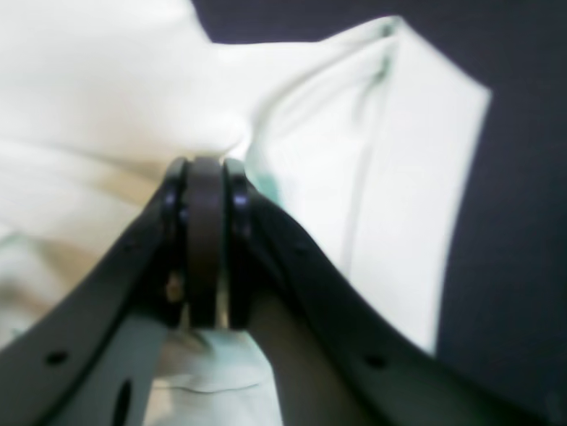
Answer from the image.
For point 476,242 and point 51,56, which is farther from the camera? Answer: point 476,242
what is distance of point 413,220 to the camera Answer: 6.4 inches
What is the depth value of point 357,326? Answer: 2.7 inches
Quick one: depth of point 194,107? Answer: 5.4 inches
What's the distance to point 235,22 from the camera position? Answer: 5.5 inches
